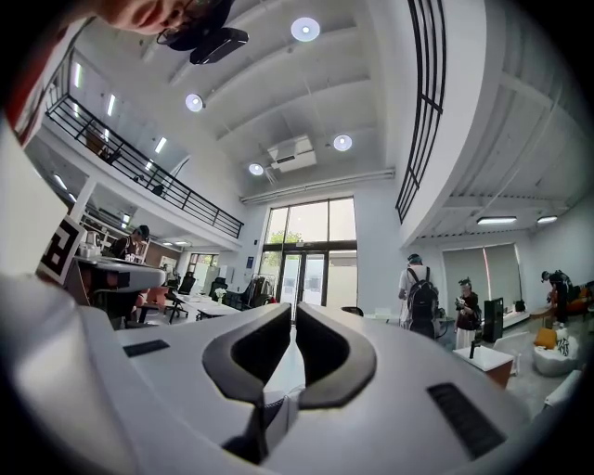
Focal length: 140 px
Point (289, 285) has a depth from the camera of 4.79 metres.
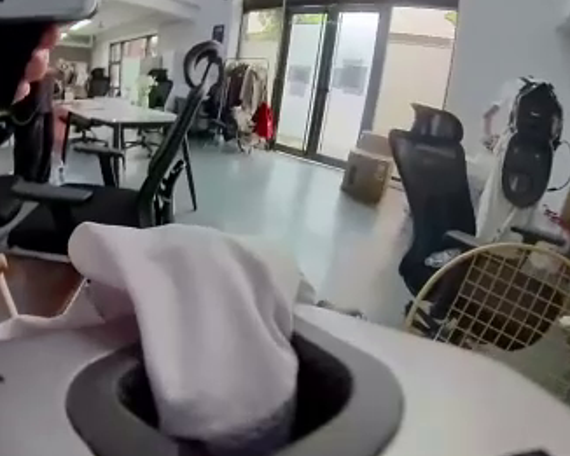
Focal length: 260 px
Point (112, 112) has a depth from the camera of 1.54 metres.
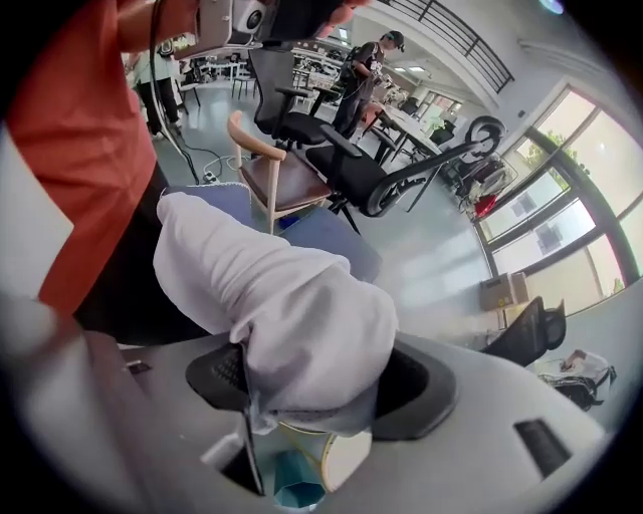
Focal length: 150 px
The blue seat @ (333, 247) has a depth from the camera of 0.65 metres.
